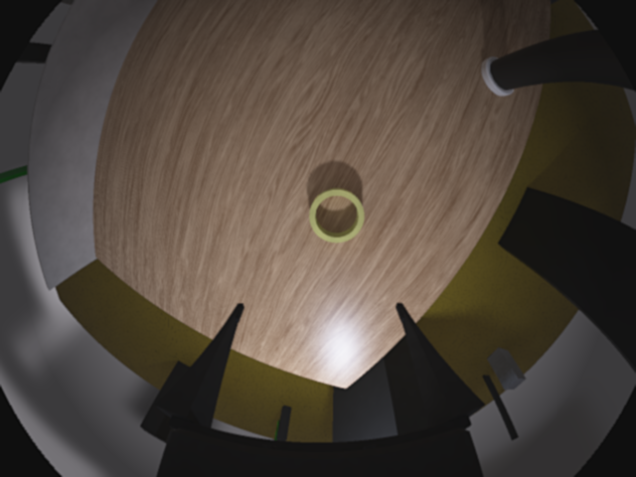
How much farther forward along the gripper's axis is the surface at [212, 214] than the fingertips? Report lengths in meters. 0.288
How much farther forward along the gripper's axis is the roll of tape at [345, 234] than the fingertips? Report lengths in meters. 0.257
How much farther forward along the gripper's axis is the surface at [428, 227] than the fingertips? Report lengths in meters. 0.265
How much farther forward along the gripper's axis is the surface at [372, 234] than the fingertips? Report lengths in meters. 0.269
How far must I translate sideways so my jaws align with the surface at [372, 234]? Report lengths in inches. right: 4.0
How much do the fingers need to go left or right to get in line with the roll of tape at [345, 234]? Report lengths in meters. right: 0.047
